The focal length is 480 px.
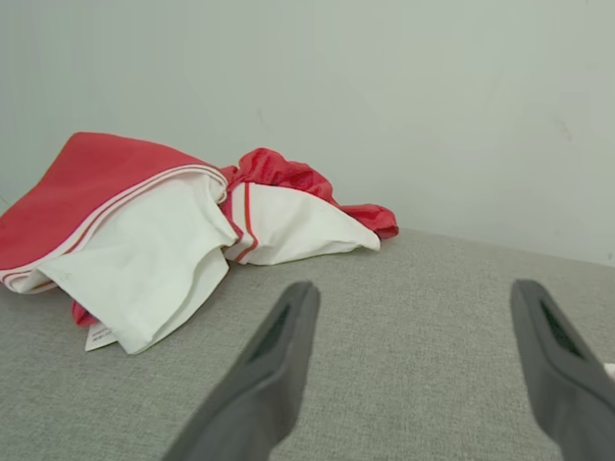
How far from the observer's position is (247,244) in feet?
1.076

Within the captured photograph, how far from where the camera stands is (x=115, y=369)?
0.867ft

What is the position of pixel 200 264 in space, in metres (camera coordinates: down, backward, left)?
(0.020, -0.293, 0.060)

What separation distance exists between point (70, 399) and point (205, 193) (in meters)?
0.133

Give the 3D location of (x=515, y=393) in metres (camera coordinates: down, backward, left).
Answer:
(0.089, -0.245, -0.110)

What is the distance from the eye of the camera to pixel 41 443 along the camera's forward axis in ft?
0.744

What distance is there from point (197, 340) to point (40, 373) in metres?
0.074

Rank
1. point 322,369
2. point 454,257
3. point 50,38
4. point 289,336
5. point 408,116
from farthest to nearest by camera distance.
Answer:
point 50,38 > point 408,116 > point 454,257 > point 322,369 > point 289,336

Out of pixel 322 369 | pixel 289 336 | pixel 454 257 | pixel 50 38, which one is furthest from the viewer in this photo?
pixel 50 38

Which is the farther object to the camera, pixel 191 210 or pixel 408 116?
pixel 408 116

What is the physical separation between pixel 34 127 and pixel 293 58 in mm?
424

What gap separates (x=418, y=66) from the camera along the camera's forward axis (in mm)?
578

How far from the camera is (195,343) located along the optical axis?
0.920 ft

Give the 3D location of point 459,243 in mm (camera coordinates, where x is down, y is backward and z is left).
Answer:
(12, -409, -132)

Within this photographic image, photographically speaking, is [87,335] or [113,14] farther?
[113,14]

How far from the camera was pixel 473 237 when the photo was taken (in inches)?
25.59

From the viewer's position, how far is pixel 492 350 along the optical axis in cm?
27.5

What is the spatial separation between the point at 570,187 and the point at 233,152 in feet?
1.520

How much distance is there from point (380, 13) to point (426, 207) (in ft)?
0.839

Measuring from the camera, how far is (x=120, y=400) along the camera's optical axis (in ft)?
0.807

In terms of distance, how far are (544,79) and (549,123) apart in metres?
0.054

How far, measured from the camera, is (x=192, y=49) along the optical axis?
65.9 centimetres

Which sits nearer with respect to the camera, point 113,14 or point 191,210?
point 191,210
